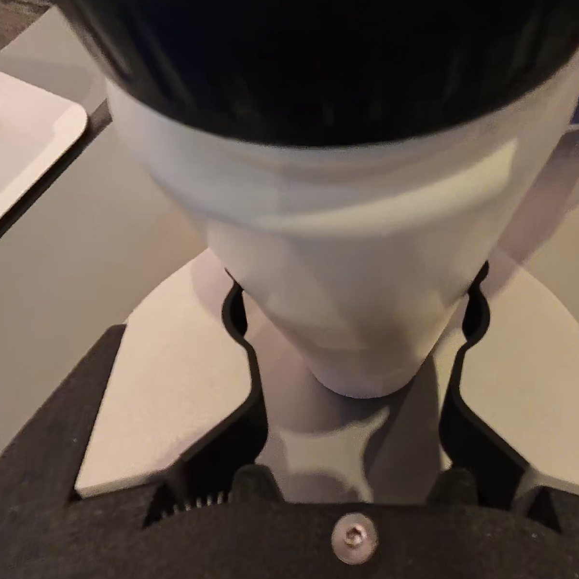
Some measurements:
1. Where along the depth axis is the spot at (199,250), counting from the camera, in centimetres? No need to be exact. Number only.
28
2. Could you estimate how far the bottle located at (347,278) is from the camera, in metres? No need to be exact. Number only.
0.06
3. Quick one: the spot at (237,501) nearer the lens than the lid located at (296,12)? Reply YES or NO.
NO
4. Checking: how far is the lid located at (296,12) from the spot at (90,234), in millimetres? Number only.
307
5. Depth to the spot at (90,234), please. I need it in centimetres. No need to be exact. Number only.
31
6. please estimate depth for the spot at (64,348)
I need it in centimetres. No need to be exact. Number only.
28
